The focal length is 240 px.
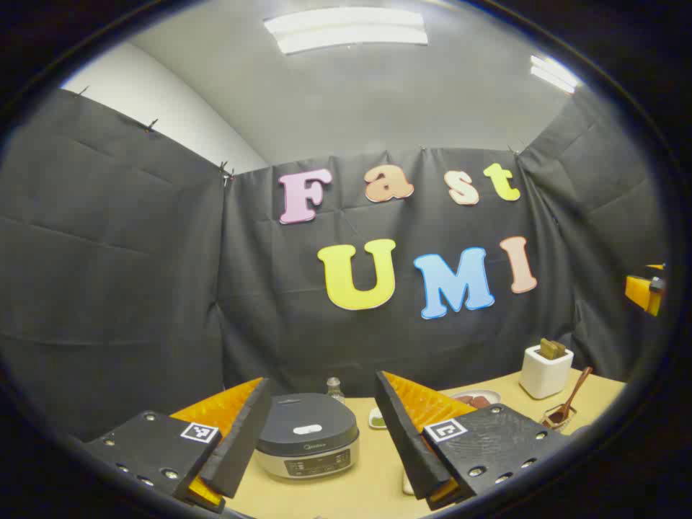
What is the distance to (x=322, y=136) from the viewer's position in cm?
273.7

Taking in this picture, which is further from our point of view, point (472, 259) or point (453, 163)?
point (453, 163)

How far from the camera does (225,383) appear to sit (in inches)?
34.96

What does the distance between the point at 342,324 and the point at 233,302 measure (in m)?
0.542

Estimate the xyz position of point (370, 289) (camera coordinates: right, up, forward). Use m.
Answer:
(0.105, -0.146, 0.981)

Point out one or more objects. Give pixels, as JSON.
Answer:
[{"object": "rice cooker", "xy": [307, 445]}]

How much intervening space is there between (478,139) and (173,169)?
3.474 meters

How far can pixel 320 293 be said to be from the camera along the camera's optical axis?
39.23 inches

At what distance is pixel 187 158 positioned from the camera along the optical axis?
0.977 metres

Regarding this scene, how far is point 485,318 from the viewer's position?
2.887ft

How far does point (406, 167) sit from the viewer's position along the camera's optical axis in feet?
3.866

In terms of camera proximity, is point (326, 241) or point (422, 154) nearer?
point (326, 241)

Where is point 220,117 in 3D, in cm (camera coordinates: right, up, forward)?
(-147.0, 201.2, 200.2)

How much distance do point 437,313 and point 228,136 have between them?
2989mm

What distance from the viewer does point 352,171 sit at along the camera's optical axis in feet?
3.983

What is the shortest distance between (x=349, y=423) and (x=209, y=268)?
3.488 feet

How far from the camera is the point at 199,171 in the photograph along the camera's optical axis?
107.9 cm

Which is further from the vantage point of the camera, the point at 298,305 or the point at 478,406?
the point at 298,305
